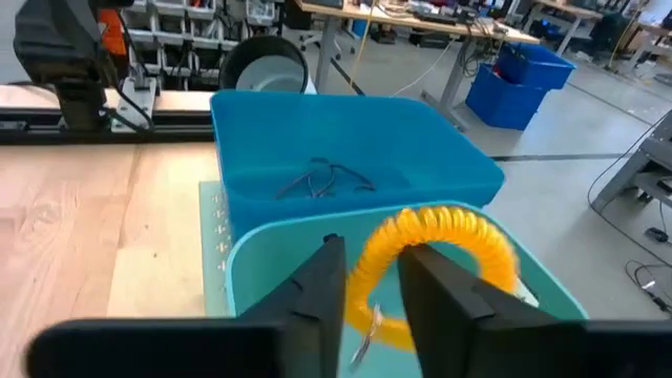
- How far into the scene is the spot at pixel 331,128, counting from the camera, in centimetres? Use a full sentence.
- The spot at pixel 331,128 is at a depth of 28.4 cm.
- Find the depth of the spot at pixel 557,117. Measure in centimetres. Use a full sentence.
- Relative to the camera, the spot at pixel 557,117 sits at a depth of 341.0 cm.
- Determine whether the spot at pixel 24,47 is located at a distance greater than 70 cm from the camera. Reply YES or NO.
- NO.
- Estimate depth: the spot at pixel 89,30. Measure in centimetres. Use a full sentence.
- From the lens, the spot at pixel 89,30 is about 40.5 cm away.
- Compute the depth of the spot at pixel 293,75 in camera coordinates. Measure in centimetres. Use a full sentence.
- The camera is separated from the spot at pixel 293,75 by 43.8 cm.
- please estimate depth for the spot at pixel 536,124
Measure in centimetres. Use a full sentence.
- Relative to the camera, the spot at pixel 536,124 sits at a depth of 316.4 cm.
